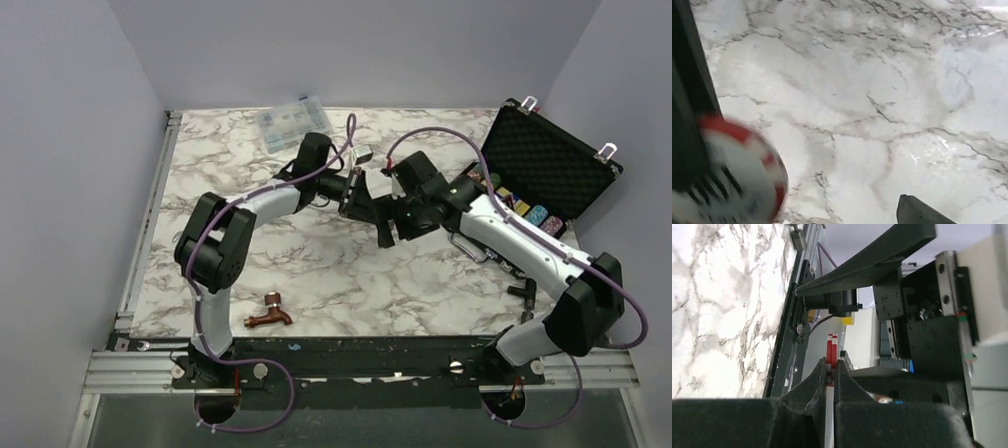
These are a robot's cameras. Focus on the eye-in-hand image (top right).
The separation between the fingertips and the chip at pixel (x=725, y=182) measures 51 millimeters.
